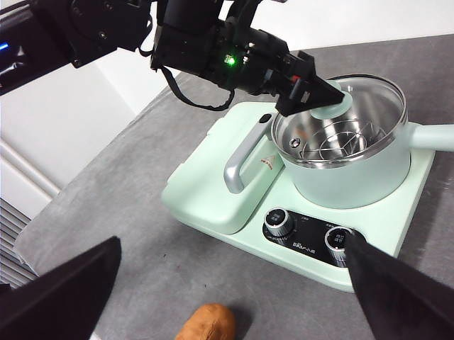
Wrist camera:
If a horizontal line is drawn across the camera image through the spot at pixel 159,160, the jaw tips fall below it.
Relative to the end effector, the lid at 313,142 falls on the right.
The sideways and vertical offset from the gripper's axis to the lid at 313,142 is 3.9 inches right and 1.6 inches down.
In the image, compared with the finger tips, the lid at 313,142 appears higher.
